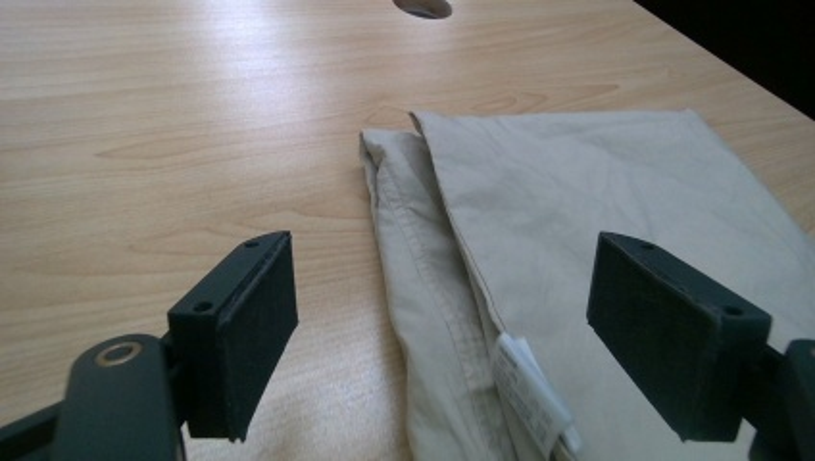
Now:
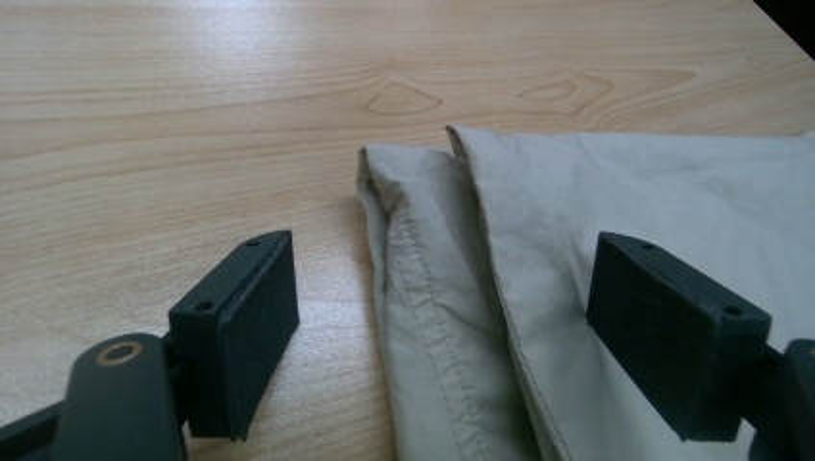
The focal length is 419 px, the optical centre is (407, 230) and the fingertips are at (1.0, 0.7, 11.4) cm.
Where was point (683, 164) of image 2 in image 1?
[571, 128]
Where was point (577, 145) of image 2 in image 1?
[495, 121]
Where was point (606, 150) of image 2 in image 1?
[517, 123]
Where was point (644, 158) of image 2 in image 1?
[544, 126]
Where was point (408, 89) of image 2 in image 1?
[394, 109]
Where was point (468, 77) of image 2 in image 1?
[436, 100]
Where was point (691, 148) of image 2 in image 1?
[577, 118]
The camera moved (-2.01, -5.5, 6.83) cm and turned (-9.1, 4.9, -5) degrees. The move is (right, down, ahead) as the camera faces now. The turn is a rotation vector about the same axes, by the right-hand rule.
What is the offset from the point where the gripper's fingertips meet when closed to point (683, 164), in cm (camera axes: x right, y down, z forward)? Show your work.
In image 1: (571, 128)
Lens distortion: small
With the camera's turn undone = (571, 128) rotated by (9.1, -4.9, 5) degrees = (549, 72)
Shift in x = 549 − 683 = -134 px
Pixels from centre = 549 − 407 = 142 px
Depth = (focal length × move right − pixels from centre × move ahead) / shift = (419 × (-2.01) − 142 × 6.83) / (-134) = (-842.19 − 969.86) / (-134) = -1812.05 / (-134) = 13.5 cm
Right of the camera = (x − centre x) × depth / focal length = (683 − 407) × 13.5 / 419 = 8.9 cm
Down from the camera = (y − centre y) × depth / focal length = (164 − 230) × 13.5 / 419 = -2.1 cm
From the fingertips = (right, down, depth) − fingertips = (8.9, -2.1, 13.5) − (1.0, 0.7, 11.4) = (7.9, -2.8, 2.1) cm
Would closing now pinch that exact spot? no
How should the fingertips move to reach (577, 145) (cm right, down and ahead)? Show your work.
In image 1: (495, 121)
Lens distortion: small
With the camera's turn undone = (495, 121) rotated by (9.1, -4.9, 5) degrees = (474, 56)
Shift in x = 474 − 577 = -103 px
Pixels from centre = 474 − 407 = 67 px
Depth = (focal length × move right − pixels from centre × move ahead) / shift = (419 × (-2.01) − 67 × 6.83) / (-103) = (-842.19 − 457.61) / (-103) = -1299.8 / (-103) = 12.6 cm
Right of the camera = (x − centre x) × depth / focal length = (577 − 407) × 12.6 / 419 = 5.1 cm
Down from the camera = (y − centre y) × depth / focal length = (145 − 230) × 12.6 / 419 = -2.6 cm
From the fingertips = (right, down, depth) − fingertips = (5.1, -2.6, 12.6) − (1.0, 0.7, 11.4) = (4.1, -3.3, 1.2) cm
Would closing now pinch that exact spot? no
